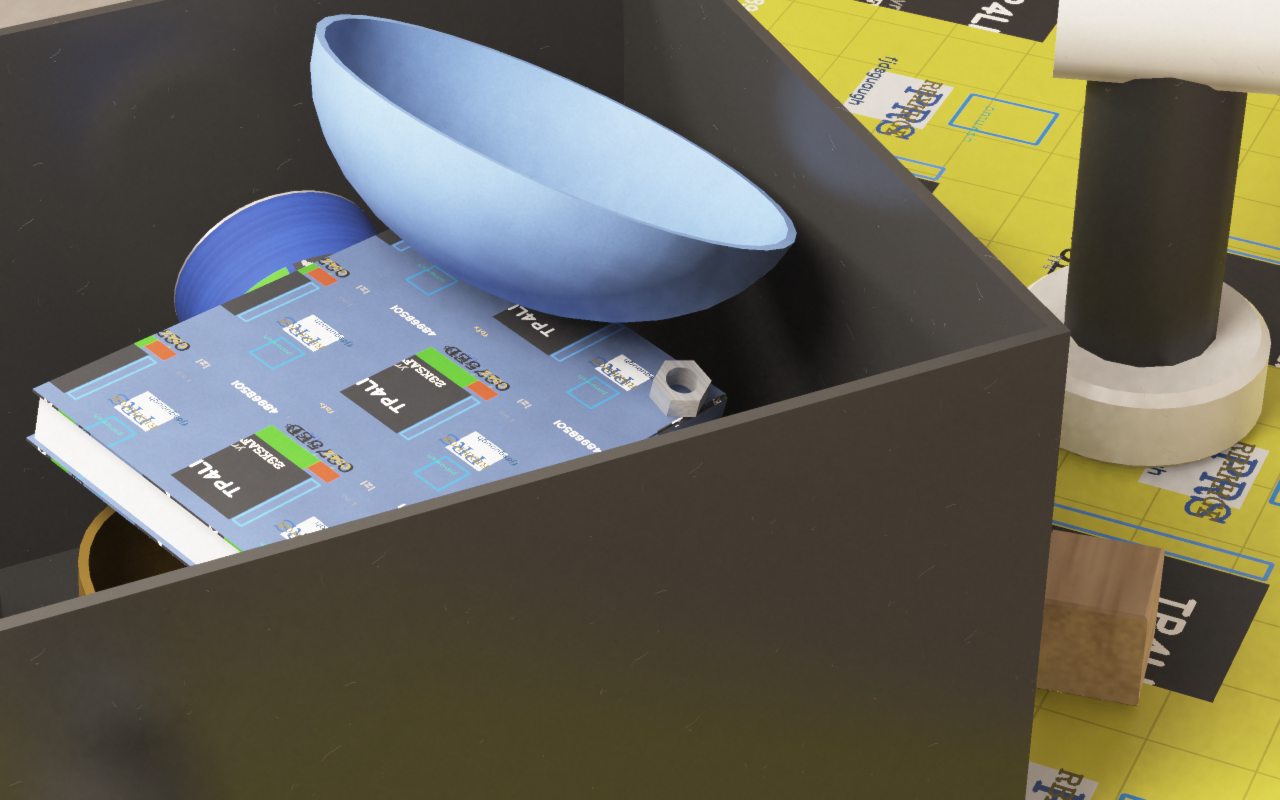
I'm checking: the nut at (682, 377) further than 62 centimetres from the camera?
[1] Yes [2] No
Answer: [1]
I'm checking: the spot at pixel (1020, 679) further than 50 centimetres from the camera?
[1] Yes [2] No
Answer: [1]
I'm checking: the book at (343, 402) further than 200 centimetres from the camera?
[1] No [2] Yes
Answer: [1]
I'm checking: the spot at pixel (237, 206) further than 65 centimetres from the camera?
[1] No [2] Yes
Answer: [2]
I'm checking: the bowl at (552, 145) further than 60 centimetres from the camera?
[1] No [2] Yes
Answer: [2]
